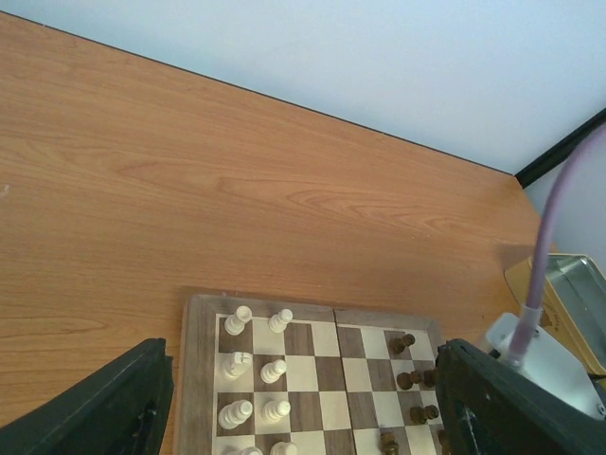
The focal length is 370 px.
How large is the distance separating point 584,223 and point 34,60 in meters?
0.97

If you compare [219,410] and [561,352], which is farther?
[219,410]

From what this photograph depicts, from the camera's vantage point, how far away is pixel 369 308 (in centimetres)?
43.4

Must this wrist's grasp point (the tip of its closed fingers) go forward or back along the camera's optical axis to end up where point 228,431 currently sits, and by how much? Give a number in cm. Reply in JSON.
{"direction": "forward", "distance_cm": 17.9}

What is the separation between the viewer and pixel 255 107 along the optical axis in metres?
0.55

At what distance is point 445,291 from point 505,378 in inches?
18.70

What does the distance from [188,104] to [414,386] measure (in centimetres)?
43.3

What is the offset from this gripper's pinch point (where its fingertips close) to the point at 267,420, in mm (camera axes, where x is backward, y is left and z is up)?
(-192, 27, -115)

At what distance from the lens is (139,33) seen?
0.51 metres

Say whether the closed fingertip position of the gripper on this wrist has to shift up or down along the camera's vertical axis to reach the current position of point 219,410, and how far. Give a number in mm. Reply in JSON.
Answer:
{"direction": "down", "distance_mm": 104}

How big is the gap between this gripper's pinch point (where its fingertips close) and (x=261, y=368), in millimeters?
235

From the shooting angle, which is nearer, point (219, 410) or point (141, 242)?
point (219, 410)

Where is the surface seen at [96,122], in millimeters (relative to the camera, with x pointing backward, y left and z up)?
(-408, 227, 117)

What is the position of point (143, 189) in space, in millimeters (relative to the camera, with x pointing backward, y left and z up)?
(-387, 164, 41)

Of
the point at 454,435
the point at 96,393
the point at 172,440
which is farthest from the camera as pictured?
the point at 172,440

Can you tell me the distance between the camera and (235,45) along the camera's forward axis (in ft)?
1.76

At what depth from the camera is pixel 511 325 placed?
0.794 ft

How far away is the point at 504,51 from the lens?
0.60 metres

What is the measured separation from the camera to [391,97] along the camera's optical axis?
2.127ft

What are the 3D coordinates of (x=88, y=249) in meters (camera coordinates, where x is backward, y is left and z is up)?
(-0.327, 0.188, -0.019)

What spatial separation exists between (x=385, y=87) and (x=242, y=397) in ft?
1.77

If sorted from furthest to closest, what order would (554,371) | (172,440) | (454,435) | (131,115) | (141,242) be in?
(131,115) → (141,242) → (172,440) → (554,371) → (454,435)

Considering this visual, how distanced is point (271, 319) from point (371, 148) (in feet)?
1.31

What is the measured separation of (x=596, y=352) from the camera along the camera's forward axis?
23.11 inches

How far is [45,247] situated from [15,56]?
0.825 feet

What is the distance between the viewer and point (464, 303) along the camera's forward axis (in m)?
0.51
